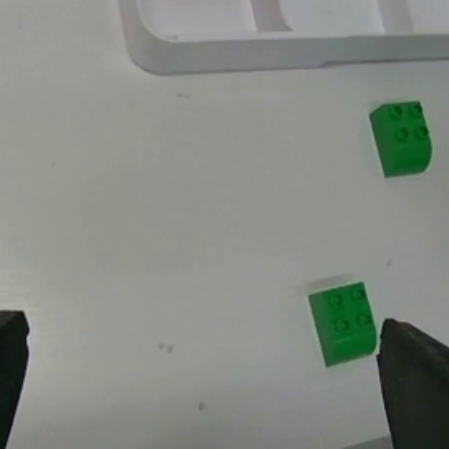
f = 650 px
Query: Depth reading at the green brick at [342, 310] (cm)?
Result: 40.6 centimetres.
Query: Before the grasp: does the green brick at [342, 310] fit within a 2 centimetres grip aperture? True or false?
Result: False.
